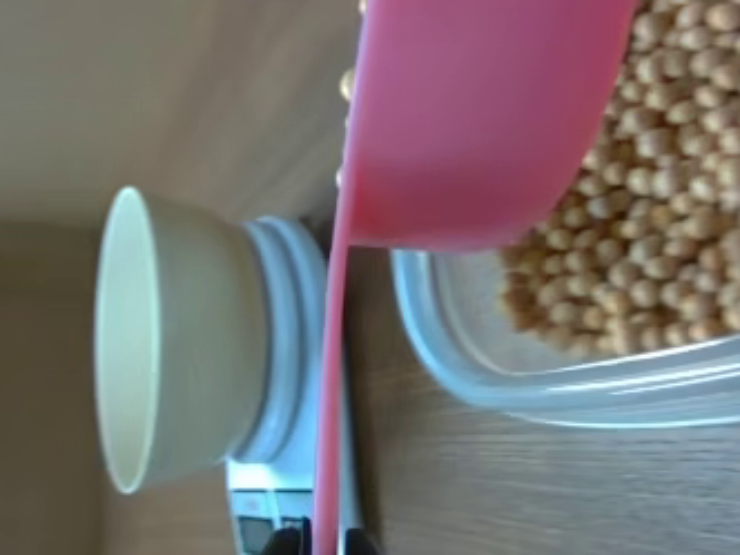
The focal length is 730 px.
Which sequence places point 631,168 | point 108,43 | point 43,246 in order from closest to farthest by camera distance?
point 631,168, point 108,43, point 43,246

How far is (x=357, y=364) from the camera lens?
369mm

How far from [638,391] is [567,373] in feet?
0.067

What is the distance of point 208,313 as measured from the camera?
1.105 ft

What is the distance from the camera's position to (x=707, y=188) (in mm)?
166

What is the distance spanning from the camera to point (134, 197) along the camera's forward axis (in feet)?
1.291

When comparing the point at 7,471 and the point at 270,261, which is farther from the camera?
the point at 7,471

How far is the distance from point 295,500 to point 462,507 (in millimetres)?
122

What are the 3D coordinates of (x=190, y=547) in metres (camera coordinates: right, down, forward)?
(-0.159, 0.239, 0.623)

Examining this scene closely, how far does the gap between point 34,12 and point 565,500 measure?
624 millimetres

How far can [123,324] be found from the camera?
461mm

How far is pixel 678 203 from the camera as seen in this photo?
0.171 meters

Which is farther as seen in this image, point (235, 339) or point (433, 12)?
point (235, 339)

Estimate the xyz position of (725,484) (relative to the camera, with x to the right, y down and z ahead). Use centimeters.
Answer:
(9.3, 5.4, 19.3)

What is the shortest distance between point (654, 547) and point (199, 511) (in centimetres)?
47.3

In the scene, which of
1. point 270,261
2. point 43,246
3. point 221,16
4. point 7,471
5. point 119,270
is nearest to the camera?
point 270,261

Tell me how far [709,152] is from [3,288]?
1095 mm

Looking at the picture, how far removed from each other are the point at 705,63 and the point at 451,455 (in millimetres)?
182

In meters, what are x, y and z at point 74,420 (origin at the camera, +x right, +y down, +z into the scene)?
(-0.454, 0.219, 1.076)

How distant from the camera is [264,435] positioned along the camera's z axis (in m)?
0.375

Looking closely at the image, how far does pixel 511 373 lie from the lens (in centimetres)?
16.9

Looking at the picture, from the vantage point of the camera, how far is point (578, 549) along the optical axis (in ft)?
0.774

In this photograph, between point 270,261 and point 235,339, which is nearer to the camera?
point 235,339
